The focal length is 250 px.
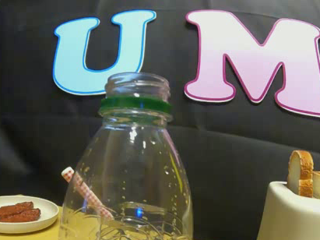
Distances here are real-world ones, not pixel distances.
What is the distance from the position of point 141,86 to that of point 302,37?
0.586m

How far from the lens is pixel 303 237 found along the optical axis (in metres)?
0.156

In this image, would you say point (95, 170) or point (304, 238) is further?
point (304, 238)

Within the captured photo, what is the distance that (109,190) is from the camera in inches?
3.87

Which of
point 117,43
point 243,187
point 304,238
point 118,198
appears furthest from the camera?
point 117,43

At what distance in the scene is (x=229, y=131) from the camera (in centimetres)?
52.8

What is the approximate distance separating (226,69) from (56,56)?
19.88 inches

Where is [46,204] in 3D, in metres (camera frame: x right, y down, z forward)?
(-0.268, 0.219, 0.525)

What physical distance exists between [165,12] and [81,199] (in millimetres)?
671

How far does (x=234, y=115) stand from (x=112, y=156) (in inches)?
18.27

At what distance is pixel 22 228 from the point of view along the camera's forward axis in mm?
373

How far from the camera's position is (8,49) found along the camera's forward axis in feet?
2.789

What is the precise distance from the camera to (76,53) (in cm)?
71.7

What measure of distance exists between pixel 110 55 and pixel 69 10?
313 millimetres

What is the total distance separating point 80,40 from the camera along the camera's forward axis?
72.1 centimetres

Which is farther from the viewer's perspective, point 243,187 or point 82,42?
point 82,42

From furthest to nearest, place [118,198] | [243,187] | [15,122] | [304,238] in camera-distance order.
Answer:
[15,122], [243,187], [304,238], [118,198]

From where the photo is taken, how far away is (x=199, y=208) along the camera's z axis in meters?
0.516

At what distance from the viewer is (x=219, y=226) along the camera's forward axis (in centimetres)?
49.3

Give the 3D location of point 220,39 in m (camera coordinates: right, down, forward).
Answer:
(0.146, -0.230, 0.580)

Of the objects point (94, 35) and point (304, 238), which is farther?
point (94, 35)

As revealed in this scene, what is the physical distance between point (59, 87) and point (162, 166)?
2.244 ft

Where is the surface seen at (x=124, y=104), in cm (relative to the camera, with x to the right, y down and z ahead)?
(-1.5, -0.8, 11.5)
